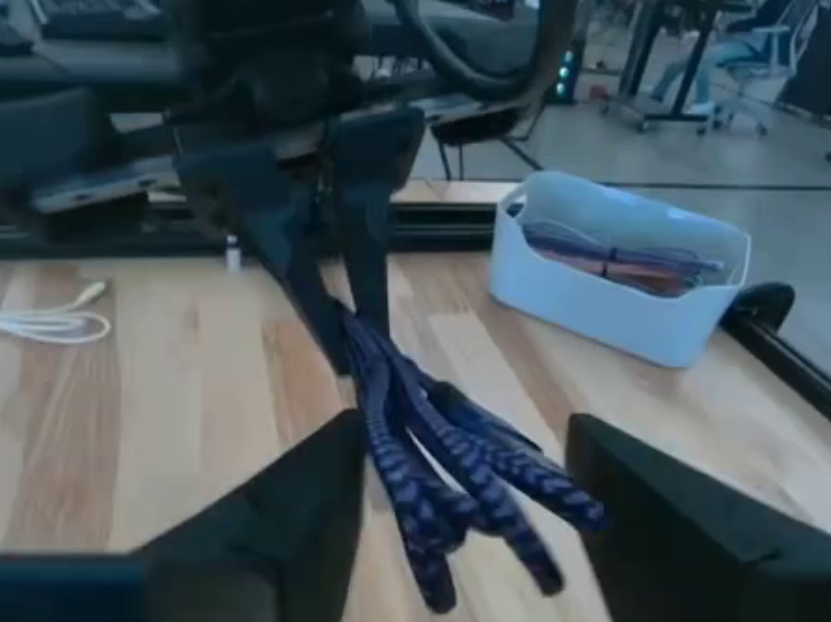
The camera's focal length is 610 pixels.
Input: The white bin less wide than 120 millimeters?
A: Yes
B: No
Output: B
